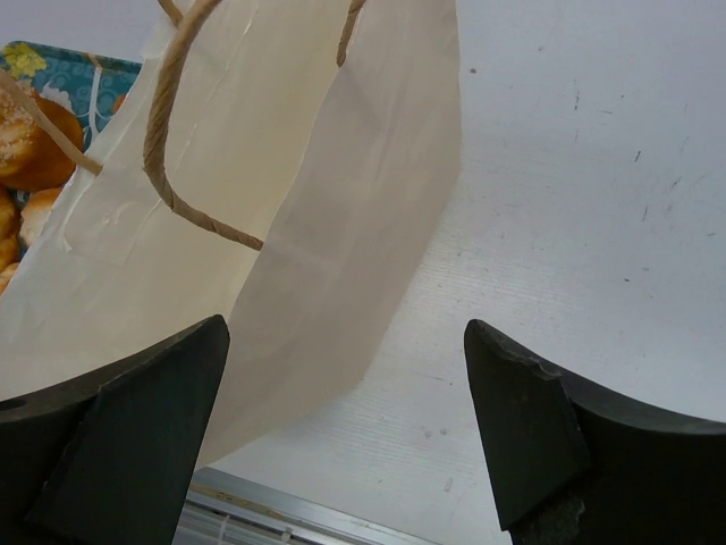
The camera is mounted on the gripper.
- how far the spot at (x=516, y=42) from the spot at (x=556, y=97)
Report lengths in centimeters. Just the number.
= 7.4
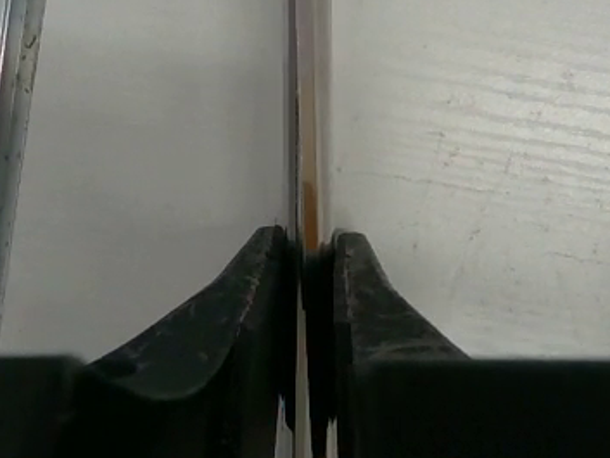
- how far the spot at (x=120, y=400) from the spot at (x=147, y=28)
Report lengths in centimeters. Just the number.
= 12.2
